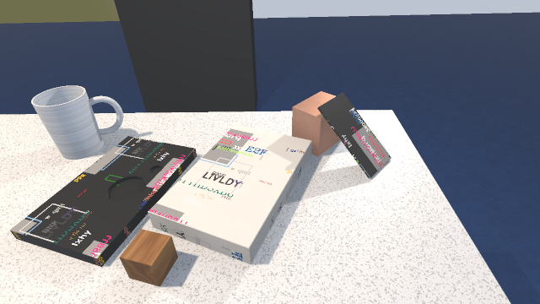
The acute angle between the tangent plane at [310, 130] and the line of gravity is 0 degrees.
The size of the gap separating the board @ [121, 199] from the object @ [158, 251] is 1.4 inches.
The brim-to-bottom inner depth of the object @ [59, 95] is 3.7 inches.
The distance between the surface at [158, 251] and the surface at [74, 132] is 10.9 inches.
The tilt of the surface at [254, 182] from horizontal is 0 degrees.
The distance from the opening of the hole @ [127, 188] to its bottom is 0.2 inches.
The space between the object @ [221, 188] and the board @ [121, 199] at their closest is 0.8 inches.
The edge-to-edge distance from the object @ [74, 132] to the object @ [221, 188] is 6.8 inches.
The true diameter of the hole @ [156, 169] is 0.7 inches.
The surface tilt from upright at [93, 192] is 90 degrees.
